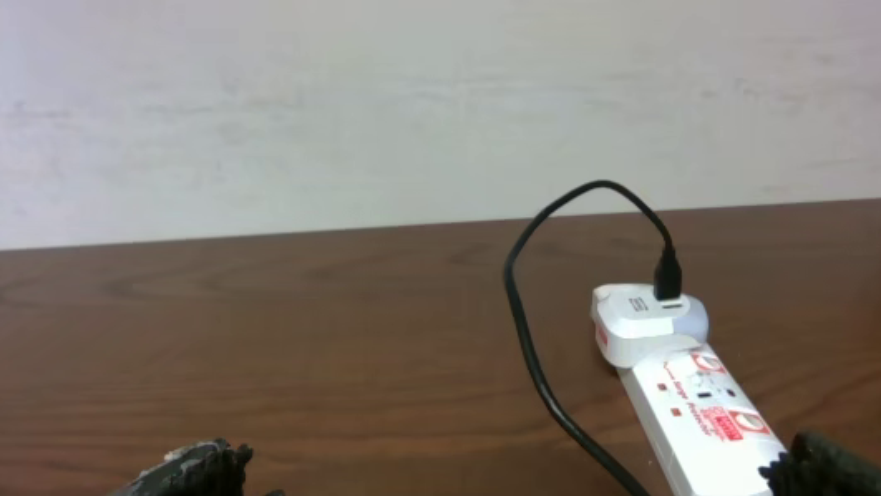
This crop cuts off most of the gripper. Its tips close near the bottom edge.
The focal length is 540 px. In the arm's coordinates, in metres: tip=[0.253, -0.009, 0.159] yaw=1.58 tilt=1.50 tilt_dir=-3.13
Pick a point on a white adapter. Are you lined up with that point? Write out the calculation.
White adapter: at (712, 438)
Where the gripper would land, going straight down: below the image
Offset right in the image ≈ 0.107 m
Offset up in the image ≈ 0.153 m
Image right, in the arm's axes = (cos(yaw), sin(yaw)) = (cos(1.58), sin(1.58)) = (-0.009, 1.000)
Image up, in the arm's axes = (-sin(yaw), cos(yaw)) = (-1.000, -0.009)
Move = offset right × image right + offset up × image up = 0.107 × (-0.009, 1.000) + 0.153 × (-1.000, -0.009) = (-0.154, 0.106) m
New position = tip + move = (0.253, -0.009) + (-0.154, 0.106) = (0.099, 0.097) m
Length of the move = √((-0.154)² + 0.106²) = 0.187 m
Lined up (within 0.02 m)? 0.187 ≥ 0.02, so no
